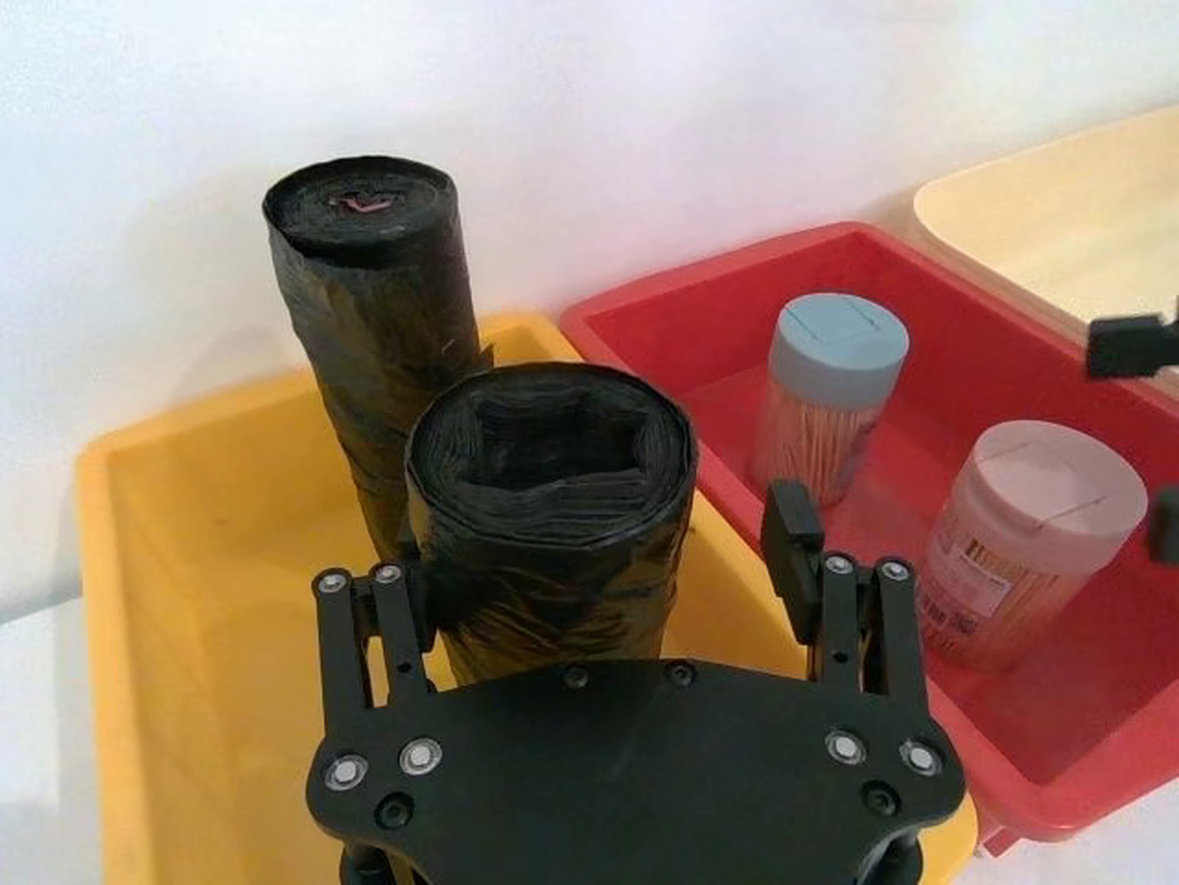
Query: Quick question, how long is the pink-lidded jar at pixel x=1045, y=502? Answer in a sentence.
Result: Physically, the pink-lidded jar at pixel x=1045, y=502 is about 91mm in length.
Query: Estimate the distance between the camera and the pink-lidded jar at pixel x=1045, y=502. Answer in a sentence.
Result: The pink-lidded jar at pixel x=1045, y=502 has a depth from the camera of 219mm.
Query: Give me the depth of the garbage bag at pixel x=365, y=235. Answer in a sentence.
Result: In this image, the depth of the garbage bag at pixel x=365, y=235 is roughly 168mm.
